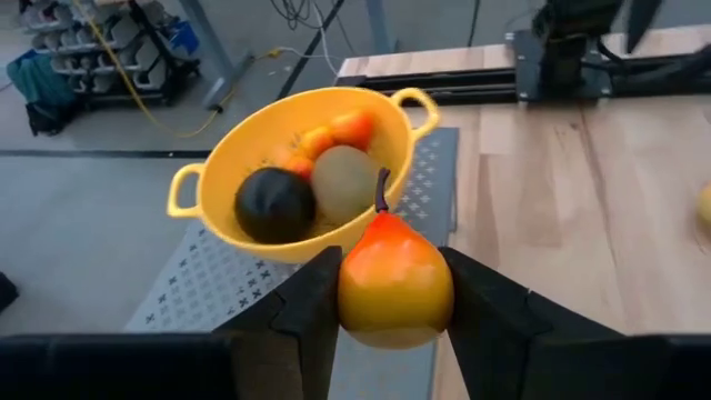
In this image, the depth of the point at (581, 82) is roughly 52.5 cm.
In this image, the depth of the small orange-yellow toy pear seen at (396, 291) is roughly 8.3 cm.
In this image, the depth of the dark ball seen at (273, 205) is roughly 23.9 cm.
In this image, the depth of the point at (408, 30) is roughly 263.0 cm.
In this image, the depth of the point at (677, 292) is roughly 34.1 cm.
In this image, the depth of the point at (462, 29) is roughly 247.8 cm.
